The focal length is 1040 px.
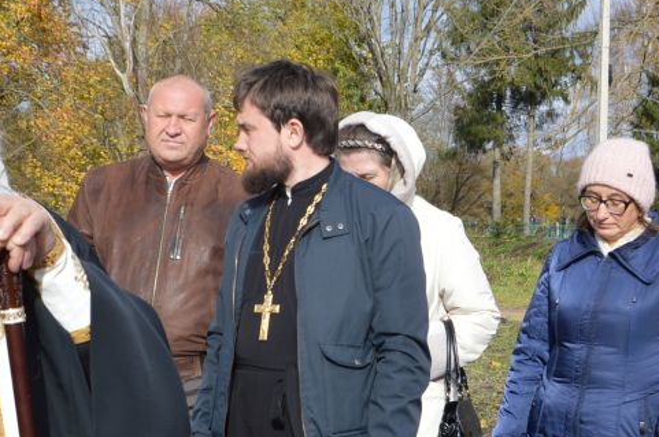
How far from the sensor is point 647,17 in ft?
76.4

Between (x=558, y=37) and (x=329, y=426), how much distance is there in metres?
25.5

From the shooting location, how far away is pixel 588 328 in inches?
135

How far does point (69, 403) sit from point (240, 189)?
2.17 metres

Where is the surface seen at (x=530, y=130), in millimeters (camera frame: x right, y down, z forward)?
(7673, -3320, 39749)

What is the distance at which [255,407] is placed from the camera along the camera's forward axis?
3103 millimetres

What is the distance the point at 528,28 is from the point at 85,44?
12.2 meters

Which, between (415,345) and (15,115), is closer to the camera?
(415,345)

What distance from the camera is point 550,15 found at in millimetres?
22800

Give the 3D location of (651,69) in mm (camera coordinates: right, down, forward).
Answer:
(7549, -3489, 24465)

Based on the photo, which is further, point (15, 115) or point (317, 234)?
point (15, 115)

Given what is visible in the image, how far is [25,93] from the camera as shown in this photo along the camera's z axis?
1969 centimetres

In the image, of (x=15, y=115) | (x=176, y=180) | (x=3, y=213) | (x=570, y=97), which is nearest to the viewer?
(x=3, y=213)

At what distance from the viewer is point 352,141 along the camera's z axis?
13.0 feet

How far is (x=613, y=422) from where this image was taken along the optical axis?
335 cm

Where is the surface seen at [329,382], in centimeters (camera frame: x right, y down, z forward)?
(0, 47, 295)

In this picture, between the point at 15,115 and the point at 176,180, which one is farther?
the point at 15,115

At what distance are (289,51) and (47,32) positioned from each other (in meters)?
4.55

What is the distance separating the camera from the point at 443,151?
34.4 metres

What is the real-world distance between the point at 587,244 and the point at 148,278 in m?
1.71

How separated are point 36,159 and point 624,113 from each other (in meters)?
18.5

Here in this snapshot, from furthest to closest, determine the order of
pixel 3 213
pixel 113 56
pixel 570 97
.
pixel 570 97 > pixel 113 56 > pixel 3 213

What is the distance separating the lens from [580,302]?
3.48 m
